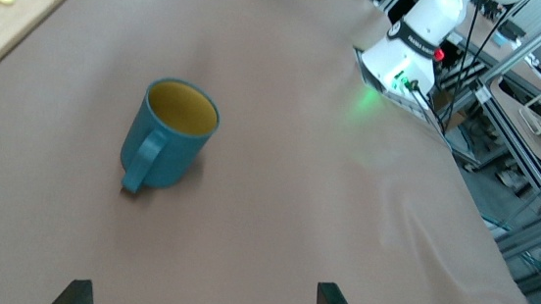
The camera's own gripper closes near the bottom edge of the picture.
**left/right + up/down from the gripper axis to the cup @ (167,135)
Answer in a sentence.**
It's 2.0 inches to the left and 2.2 inches up.

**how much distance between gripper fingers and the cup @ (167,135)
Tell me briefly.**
Something like 8.4 inches.

